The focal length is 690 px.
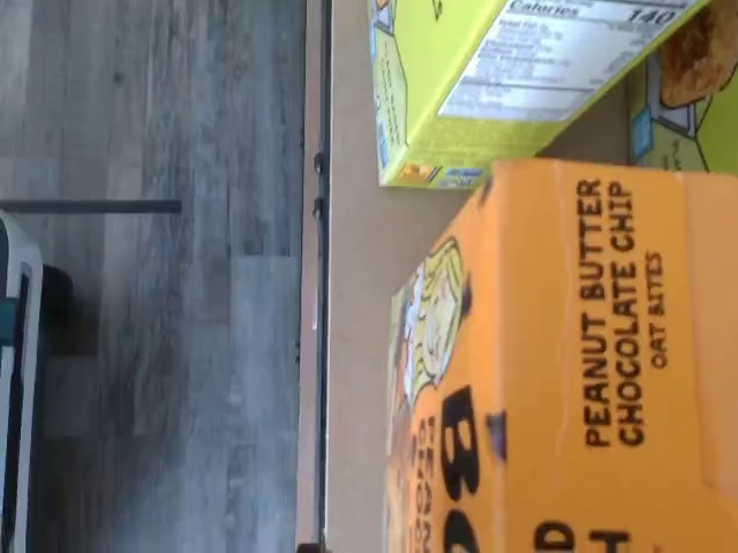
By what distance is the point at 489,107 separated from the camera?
0.205 metres

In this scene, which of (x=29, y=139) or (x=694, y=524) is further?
(x=29, y=139)

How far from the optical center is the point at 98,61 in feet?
3.353

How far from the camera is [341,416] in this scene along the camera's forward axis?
25.8 cm

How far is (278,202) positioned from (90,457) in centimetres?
42.7

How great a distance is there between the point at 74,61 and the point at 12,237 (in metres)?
0.477

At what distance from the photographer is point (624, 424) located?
4.61 inches

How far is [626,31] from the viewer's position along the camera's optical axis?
0.166 metres

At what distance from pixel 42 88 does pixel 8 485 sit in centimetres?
61.7

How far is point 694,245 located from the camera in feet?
0.407

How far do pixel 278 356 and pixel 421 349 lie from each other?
803 mm

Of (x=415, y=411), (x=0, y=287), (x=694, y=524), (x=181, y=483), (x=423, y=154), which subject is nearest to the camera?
(x=694, y=524)

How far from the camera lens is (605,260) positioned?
0.122m

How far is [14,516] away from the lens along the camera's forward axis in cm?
64.2

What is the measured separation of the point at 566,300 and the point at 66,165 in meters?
1.003

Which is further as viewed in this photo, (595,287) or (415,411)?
(415,411)

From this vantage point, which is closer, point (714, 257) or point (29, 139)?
point (714, 257)

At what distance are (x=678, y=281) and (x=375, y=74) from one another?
6.97 inches

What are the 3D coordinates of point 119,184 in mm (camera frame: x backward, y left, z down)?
(-989, 367, -147)

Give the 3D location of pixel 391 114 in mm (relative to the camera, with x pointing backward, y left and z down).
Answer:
(-248, -5, -62)

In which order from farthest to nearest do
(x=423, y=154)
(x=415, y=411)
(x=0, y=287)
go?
(x=0, y=287)
(x=423, y=154)
(x=415, y=411)

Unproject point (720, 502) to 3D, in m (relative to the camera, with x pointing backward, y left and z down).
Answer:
(-0.117, -0.057, 0.036)

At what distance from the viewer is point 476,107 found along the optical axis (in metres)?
0.205
